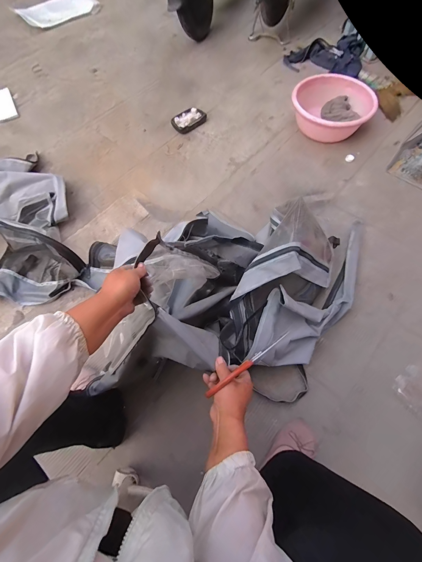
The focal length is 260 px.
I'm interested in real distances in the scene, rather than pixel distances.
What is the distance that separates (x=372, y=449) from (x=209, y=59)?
200.8cm

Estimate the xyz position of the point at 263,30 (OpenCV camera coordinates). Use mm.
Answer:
(337, -1613, 1680)

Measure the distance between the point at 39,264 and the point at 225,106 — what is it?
115.9 centimetres

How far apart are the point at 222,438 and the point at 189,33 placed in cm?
213.7

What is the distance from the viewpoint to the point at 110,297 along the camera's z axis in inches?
15.84

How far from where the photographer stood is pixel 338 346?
80.8 centimetres

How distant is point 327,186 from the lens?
106.6 centimetres

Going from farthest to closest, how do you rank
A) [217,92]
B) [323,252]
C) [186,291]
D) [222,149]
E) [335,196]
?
1. [217,92]
2. [222,149]
3. [335,196]
4. [323,252]
5. [186,291]

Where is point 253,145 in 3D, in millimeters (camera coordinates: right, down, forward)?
(198, -627, 1203)

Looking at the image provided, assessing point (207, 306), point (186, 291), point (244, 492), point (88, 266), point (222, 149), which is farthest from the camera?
point (222, 149)

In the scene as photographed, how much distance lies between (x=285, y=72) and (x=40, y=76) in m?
1.402

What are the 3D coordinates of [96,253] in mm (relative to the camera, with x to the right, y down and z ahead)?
(-384, -92, 876)

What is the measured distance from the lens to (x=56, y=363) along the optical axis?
302 mm

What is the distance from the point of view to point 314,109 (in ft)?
4.131

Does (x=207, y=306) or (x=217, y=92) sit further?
(x=217, y=92)

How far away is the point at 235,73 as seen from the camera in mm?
1486

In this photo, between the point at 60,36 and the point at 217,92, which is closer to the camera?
the point at 217,92

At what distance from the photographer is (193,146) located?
1.200m

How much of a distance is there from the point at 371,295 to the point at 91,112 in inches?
59.87

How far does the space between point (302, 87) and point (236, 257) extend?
42.62 inches

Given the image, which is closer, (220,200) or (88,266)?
(88,266)

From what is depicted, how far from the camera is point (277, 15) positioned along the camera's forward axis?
1550 millimetres

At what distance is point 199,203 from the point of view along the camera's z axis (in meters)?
1.049
